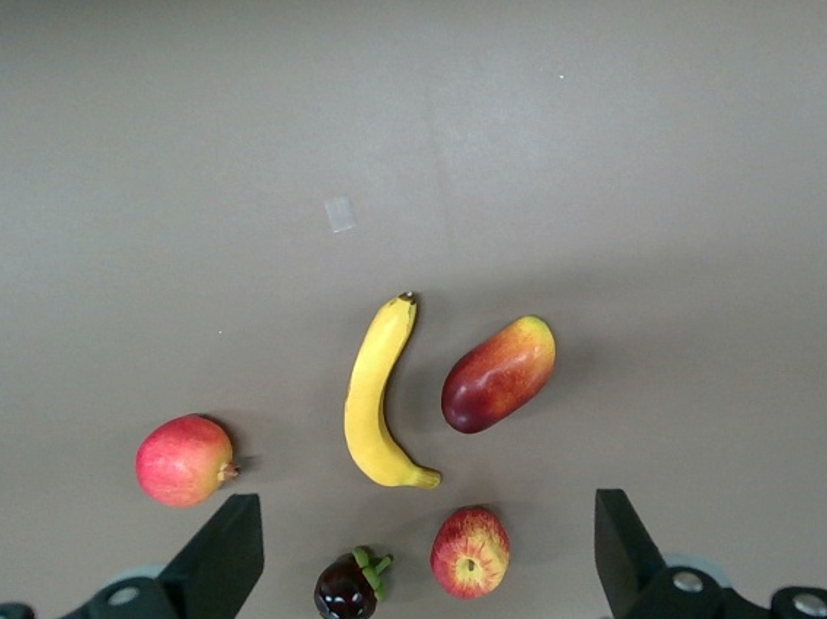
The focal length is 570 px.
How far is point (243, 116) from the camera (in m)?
0.500
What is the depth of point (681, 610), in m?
0.096
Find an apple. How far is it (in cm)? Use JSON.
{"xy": [471, 551], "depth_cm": 49.9}
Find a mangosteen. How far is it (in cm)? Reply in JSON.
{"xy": [347, 587], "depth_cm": 52.7}
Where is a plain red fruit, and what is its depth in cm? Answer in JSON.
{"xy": [184, 460], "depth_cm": 48.9}
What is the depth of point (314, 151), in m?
0.504
